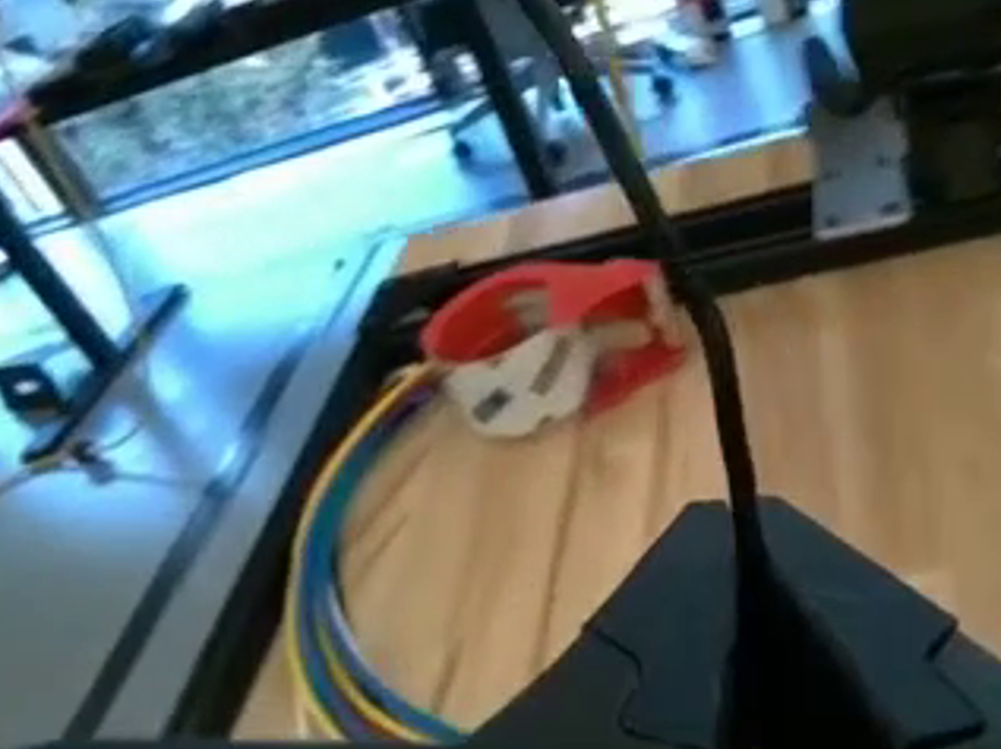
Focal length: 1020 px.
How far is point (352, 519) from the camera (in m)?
0.54
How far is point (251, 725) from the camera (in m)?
0.45
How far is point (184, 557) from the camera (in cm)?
205.7
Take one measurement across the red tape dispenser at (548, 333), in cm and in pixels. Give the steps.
Actual size ≈ 9.0 cm
Edge pixels: (527, 262), (573, 413)
Apparent size = √((573 - 527)² + (413 - 262)²) = 158 px
